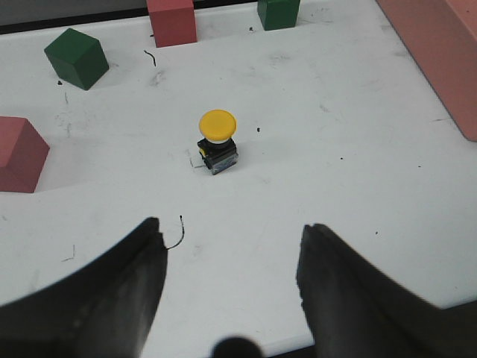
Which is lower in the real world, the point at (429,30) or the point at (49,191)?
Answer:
point at (49,191)
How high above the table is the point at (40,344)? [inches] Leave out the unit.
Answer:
12.3
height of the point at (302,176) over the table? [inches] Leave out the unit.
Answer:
0.0
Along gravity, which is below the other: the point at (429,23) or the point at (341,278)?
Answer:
point at (429,23)
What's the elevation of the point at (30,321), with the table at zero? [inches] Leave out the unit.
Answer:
12.1
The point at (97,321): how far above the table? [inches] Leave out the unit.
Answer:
11.8
